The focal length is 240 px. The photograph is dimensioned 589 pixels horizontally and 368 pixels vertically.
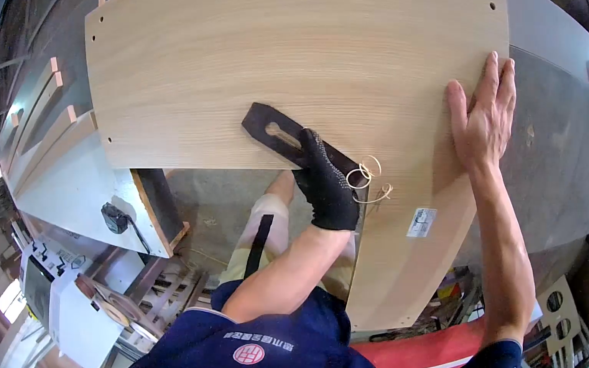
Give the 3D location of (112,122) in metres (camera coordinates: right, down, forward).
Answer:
(-0.328, -0.109, 0.321)

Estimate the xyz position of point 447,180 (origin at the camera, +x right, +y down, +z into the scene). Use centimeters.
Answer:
(23.9, -0.4, 31.3)

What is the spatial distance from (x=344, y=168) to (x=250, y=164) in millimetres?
133

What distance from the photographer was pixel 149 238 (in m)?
0.478

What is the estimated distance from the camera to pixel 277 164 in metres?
0.329

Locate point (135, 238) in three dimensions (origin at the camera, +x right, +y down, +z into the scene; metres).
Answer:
(-0.402, 0.141, 0.488)

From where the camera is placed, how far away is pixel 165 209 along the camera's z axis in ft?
1.607

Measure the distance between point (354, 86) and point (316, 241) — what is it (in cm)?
20.2

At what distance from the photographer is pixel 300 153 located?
1.020 ft

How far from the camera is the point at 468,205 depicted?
32.9cm

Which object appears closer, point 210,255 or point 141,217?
point 141,217

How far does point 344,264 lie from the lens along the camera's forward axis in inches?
23.23

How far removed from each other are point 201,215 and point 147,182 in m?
1.079

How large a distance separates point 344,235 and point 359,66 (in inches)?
8.66

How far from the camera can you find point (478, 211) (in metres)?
0.259

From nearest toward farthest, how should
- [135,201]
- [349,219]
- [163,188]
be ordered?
[349,219] < [135,201] < [163,188]

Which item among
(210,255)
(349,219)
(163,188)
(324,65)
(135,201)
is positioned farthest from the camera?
(210,255)

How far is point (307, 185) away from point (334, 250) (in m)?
0.098

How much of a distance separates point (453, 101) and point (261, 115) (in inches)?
9.90

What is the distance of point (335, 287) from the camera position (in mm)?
543

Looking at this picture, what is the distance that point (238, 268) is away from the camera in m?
0.533

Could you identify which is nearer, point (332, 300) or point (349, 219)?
point (349, 219)

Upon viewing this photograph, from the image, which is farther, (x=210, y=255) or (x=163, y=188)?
(x=210, y=255)
